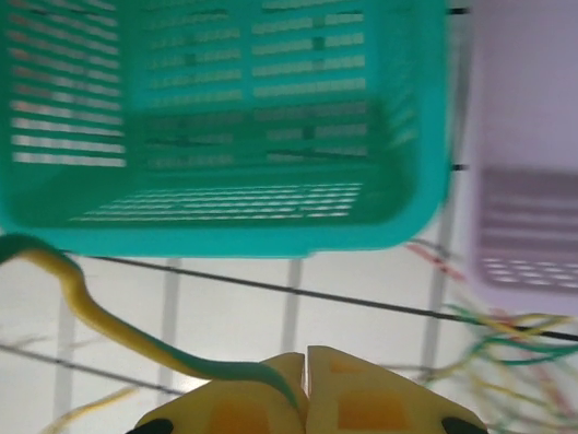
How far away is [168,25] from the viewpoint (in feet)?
1.081

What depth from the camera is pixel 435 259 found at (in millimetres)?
289

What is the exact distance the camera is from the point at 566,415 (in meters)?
0.272

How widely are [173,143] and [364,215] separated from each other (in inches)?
7.38

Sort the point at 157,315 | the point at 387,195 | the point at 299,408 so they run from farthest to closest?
the point at 157,315
the point at 387,195
the point at 299,408

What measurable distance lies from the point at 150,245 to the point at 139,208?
2.26 inches

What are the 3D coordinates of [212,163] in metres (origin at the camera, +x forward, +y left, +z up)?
(0.327, 0.058, 0.040)

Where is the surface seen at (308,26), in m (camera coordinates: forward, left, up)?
(0.300, -0.014, 0.133)

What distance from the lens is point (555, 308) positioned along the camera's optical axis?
0.643ft

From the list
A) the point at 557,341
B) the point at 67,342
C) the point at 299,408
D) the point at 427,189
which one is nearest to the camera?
the point at 299,408

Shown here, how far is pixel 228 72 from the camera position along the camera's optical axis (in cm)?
31.9

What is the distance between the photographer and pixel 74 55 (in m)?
0.300

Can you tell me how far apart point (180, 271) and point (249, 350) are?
0.269 feet

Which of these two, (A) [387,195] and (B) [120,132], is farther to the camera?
(B) [120,132]

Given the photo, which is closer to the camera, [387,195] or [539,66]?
[387,195]

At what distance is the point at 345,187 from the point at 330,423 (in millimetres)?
221

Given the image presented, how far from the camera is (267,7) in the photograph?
307 mm

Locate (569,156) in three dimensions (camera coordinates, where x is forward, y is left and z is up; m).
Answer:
(0.260, -0.172, 0.037)

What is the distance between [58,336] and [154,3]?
0.957 ft

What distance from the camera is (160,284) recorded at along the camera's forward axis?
13.74 inches

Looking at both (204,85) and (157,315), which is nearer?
(204,85)

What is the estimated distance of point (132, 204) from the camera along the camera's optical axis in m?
0.289

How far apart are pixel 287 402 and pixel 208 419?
1.3 centimetres
